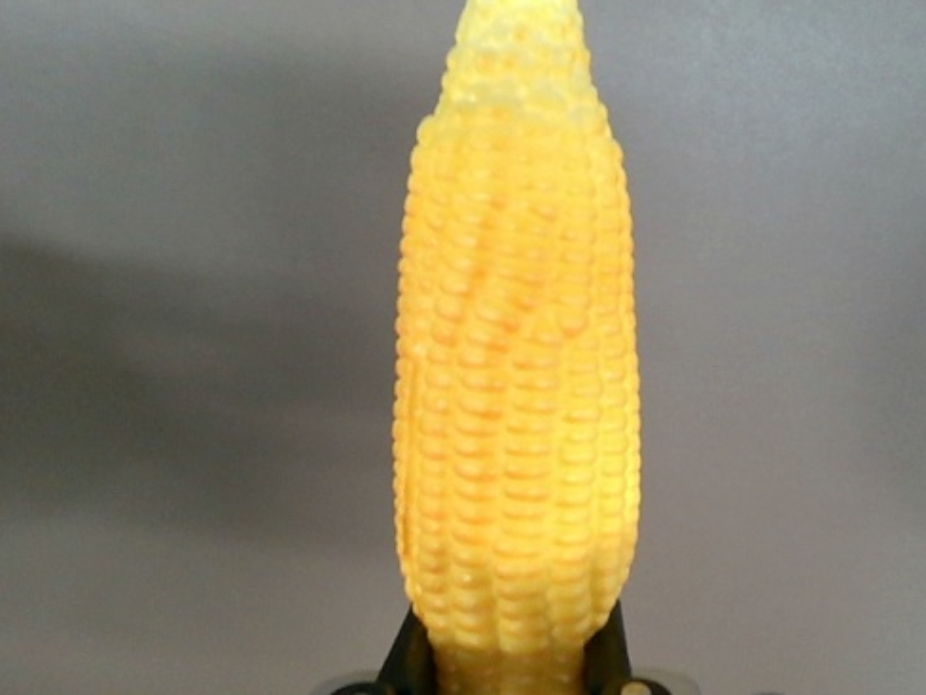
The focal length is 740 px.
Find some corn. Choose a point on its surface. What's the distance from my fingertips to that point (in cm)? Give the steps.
Where the fingertips would meet: pixel (516, 633), depth ≈ 16.4 cm
Corn: pixel (516, 430), depth ≈ 12.5 cm
Ahead = object depth - fingertip depth = 12.5 - 16.4 = -3.9 cm
Right of the fingertips ≈ 0.2 cm
Down from the fingertips ≈ -4.9 cm
Total distance = sqrt(ahead^2 + right^2 + down^2) = sqrt((-3.9)^2 + 0.2^2 + (-4.9)^2) = 6.3 cm
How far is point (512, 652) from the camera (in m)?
0.13
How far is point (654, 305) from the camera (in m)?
0.40
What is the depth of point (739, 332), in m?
0.40
